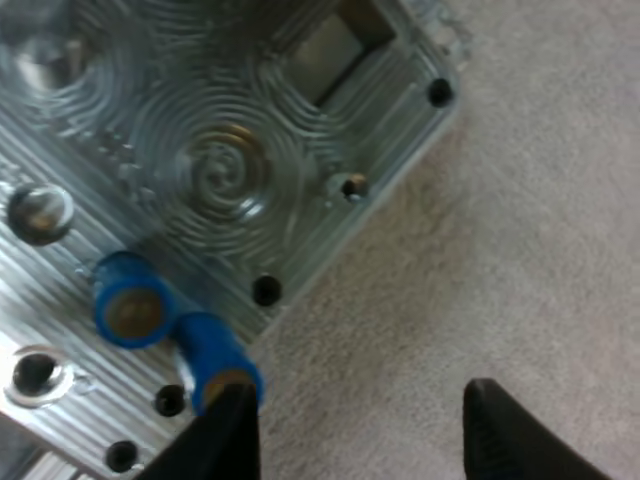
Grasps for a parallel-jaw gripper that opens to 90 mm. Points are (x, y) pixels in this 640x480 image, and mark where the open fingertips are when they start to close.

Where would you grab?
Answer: [[50, 320], [194, 264]]

